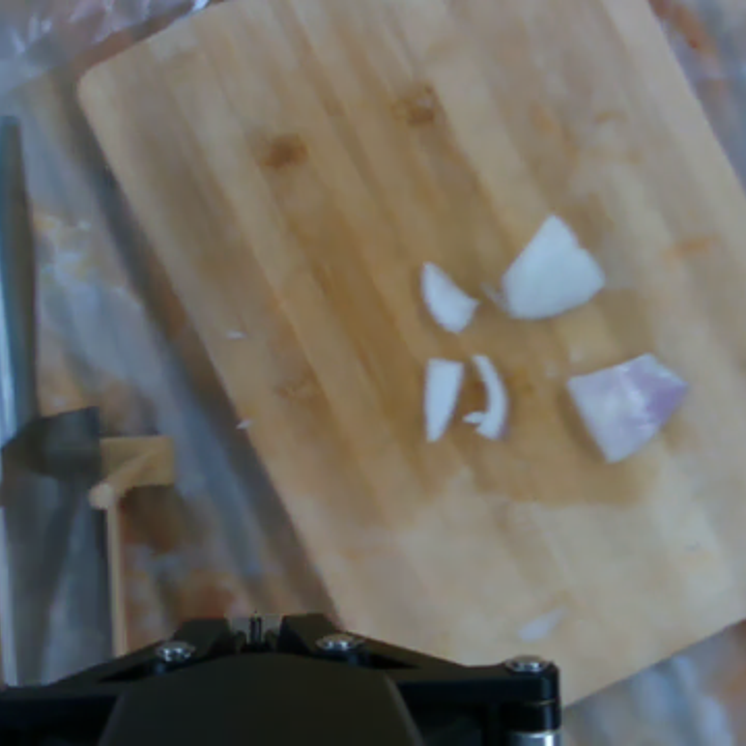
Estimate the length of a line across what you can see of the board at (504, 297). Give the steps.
Real size ≈ 23.6 cm
Endpoints: (247, 429), (736, 180)
Size in the image = √((736 - 247)² + (429 - 180)²) = 549 px
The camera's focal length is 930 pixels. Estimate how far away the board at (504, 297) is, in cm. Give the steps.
Distance = focal length · real size / size in the image = 930 · 23.6 / 549 = 40.0 cm
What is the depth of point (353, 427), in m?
0.408
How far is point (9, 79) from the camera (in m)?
0.419
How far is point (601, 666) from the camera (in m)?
0.410
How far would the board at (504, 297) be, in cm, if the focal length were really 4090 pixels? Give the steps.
Distance = focal length · real size / size in the image = 4090 · 23.6 / 549 = 175.8 cm
